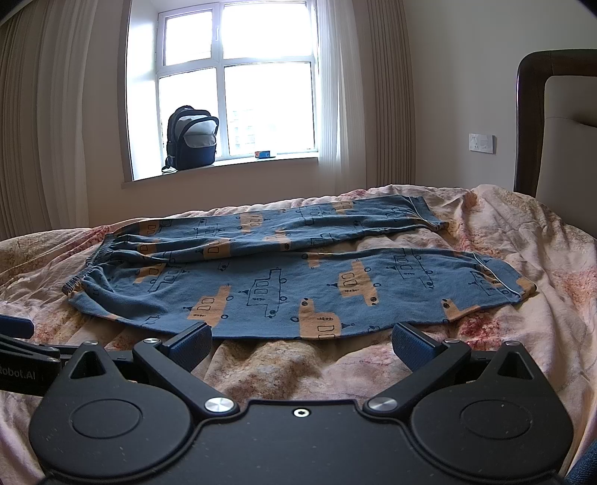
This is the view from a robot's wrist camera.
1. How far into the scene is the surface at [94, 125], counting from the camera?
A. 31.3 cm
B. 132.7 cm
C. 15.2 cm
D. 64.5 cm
B. 132.7 cm
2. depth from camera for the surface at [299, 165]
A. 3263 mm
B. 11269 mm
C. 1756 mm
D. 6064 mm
C. 1756 mm
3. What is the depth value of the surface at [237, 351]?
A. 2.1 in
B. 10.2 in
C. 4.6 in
B. 10.2 in
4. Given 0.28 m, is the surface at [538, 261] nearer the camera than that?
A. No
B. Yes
A. No
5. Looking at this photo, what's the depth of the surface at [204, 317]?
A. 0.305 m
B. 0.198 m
A. 0.305 m
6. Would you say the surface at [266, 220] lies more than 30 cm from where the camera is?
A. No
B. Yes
B. Yes
